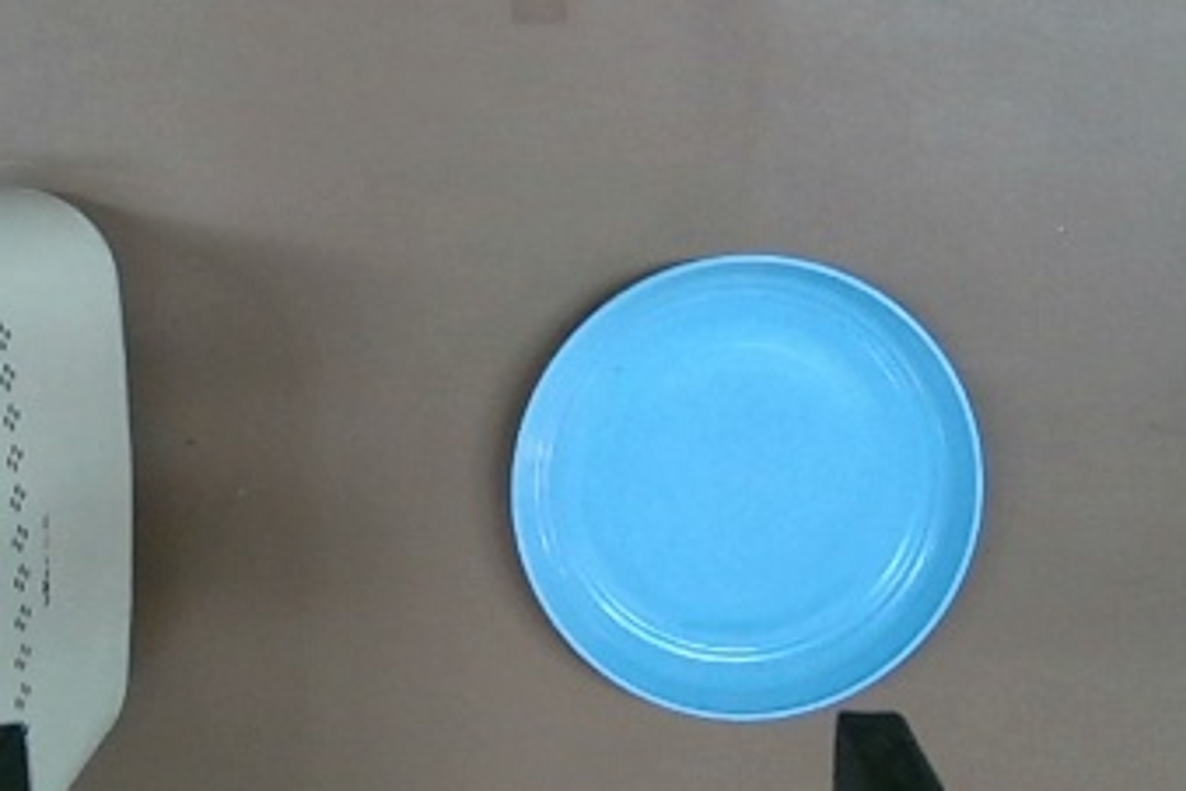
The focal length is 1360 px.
The physical width of the blue plate comes out to twenty centimetres.
The blue plate is at a depth of fifty-eight centimetres.
